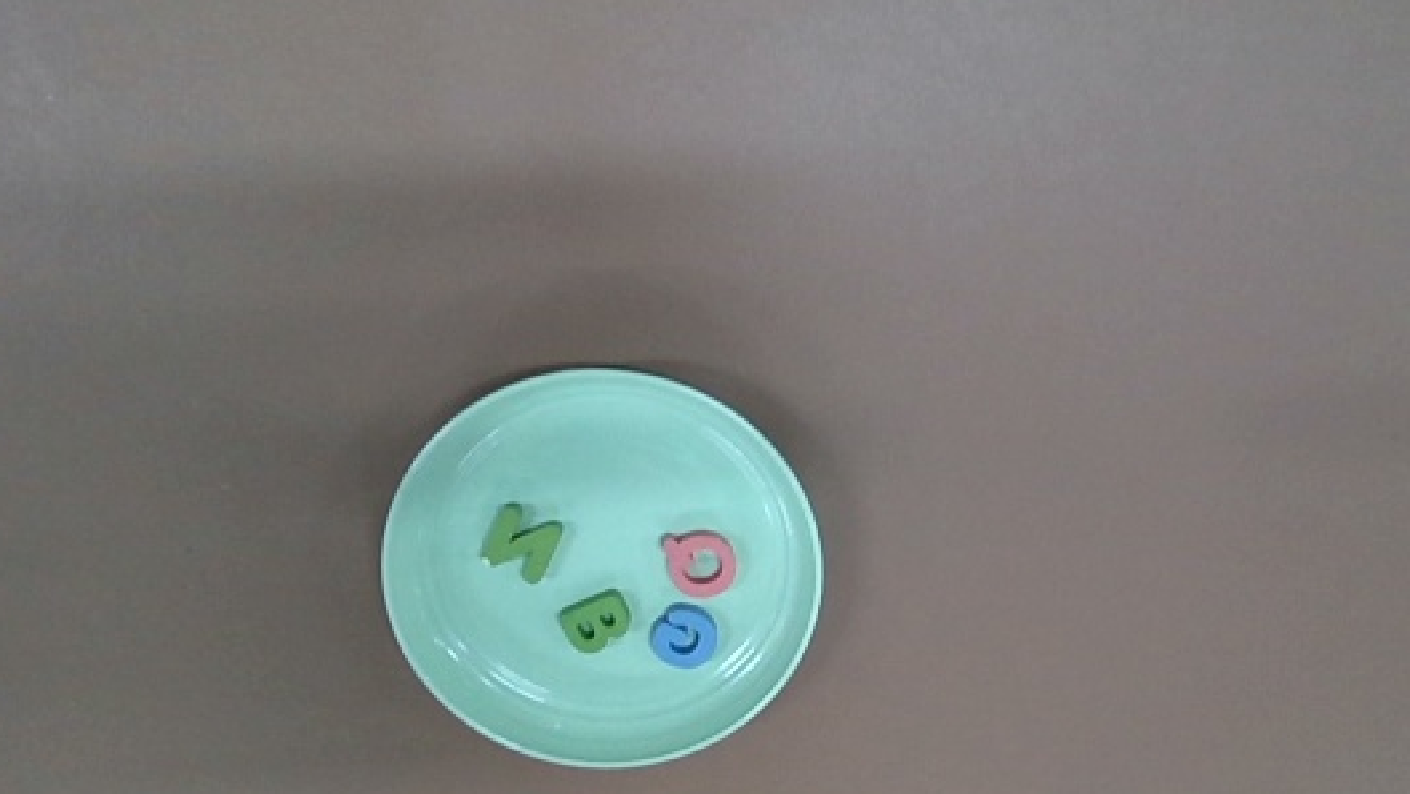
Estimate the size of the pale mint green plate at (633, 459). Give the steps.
Actual span ≈ 19.7 cm
Opposite edges: (382, 567), (822, 567)
Span in pixels = 822 − 382 = 440 px
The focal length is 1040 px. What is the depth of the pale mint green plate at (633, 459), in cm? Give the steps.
Distance from the camera = focal length × actual span ÷ span in pixels = 1040 × 19.7 ÷ 440 = 46.6 cm
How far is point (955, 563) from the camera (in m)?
0.510
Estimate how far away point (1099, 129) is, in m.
0.452
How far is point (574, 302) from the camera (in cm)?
45.6
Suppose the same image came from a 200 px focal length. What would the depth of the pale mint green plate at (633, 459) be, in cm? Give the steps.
Distance from the camera = focal length × actual span ÷ span in pixels = 200 × 19.7 ÷ 440 = 9.0 cm
